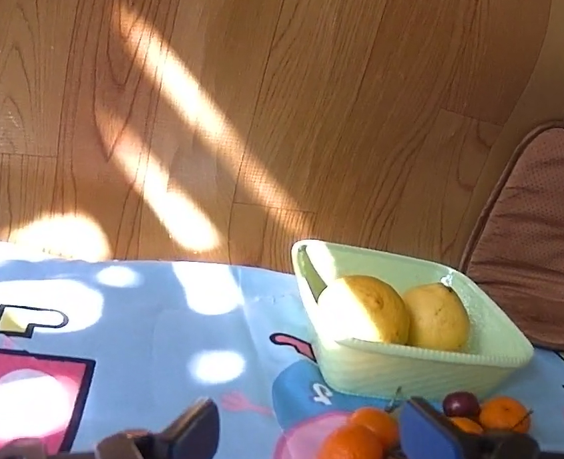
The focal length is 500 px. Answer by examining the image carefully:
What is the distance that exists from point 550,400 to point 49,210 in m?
0.496

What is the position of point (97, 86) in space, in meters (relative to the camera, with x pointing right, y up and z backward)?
(-0.169, 0.134, -0.422)

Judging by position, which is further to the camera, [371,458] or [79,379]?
[79,379]

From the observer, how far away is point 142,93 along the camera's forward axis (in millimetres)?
434

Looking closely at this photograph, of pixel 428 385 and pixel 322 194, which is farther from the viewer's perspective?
pixel 322 194

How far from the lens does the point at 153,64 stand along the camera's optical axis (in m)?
0.423

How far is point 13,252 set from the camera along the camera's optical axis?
39.3 cm

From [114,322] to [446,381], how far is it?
0.241 metres

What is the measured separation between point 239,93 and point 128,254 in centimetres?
18.5

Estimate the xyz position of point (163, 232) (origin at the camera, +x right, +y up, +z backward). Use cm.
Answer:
(-11.8, -0.1, -48.6)

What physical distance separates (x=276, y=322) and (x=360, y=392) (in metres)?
0.097

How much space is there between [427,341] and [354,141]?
0.731 feet

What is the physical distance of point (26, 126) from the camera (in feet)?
1.383

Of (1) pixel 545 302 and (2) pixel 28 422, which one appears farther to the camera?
(1) pixel 545 302

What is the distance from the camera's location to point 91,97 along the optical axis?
425 mm

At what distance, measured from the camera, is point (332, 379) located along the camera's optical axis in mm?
328

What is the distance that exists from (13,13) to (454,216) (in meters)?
0.517

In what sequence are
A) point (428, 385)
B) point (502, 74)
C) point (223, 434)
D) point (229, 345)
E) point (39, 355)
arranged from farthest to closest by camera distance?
1. point (502, 74)
2. point (229, 345)
3. point (428, 385)
4. point (39, 355)
5. point (223, 434)

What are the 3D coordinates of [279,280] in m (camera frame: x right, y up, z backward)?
(-0.002, -0.047, -0.455)

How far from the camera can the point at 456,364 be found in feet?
1.001

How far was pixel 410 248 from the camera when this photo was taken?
565 millimetres

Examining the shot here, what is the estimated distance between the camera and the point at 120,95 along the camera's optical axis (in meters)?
0.431

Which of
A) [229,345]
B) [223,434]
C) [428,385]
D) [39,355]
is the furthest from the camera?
[229,345]
